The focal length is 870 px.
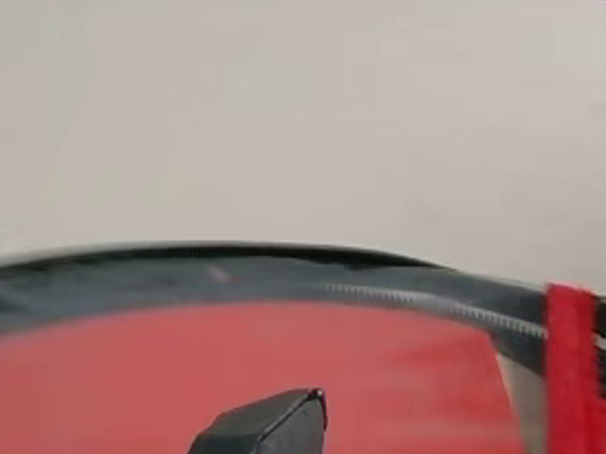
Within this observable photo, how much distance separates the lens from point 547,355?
0.20 meters

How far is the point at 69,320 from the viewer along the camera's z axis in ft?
0.73

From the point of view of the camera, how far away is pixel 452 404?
19.0cm

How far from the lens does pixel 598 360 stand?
20.4cm

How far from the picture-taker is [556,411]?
0.18m

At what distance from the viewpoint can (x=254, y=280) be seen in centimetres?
24.4

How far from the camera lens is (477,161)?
1.122 feet

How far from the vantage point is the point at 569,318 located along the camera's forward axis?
0.22 m
